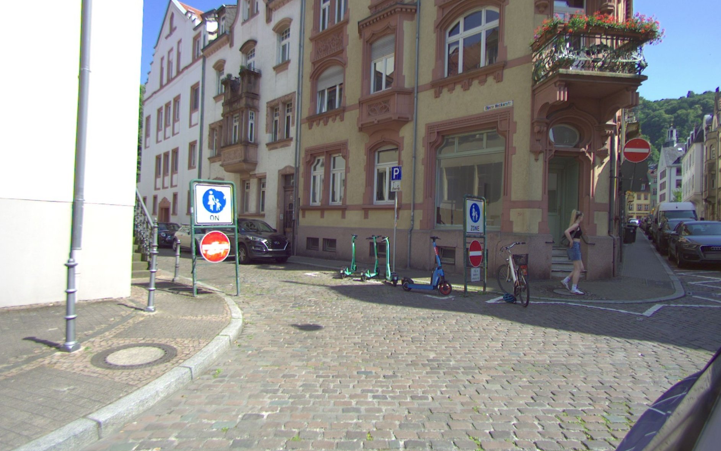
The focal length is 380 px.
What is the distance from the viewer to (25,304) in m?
5.47

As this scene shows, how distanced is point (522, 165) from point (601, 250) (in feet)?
9.60

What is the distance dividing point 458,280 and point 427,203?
2.89 meters

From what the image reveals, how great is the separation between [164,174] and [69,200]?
27.0 m

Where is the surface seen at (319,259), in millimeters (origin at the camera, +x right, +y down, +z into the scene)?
(-1669, 1311, 15315)

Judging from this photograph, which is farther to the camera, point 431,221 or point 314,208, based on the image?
point 314,208

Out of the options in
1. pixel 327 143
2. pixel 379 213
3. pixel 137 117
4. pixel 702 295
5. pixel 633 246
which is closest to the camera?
pixel 137 117

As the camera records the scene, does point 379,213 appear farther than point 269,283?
Yes

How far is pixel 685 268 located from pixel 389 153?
11.1m

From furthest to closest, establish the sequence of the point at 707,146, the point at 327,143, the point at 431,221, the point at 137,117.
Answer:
the point at 707,146, the point at 327,143, the point at 431,221, the point at 137,117

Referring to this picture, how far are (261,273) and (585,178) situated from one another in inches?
366

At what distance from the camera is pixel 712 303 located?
25.3 feet

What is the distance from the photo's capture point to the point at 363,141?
1409 cm

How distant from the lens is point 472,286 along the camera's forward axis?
30.7 feet

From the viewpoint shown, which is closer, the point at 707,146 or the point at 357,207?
the point at 357,207

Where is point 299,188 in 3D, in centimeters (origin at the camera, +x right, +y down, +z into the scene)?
(-271, -158, 1674)

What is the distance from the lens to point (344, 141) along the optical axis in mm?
14847

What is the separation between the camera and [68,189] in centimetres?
582

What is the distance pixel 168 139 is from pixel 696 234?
103ft

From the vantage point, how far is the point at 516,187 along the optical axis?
398 inches

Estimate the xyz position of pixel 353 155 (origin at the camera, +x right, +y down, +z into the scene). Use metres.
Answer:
(-0.27, -2.55, 14.40)

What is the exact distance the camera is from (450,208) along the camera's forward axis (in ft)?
43.4

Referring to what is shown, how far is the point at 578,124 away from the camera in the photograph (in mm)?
10201
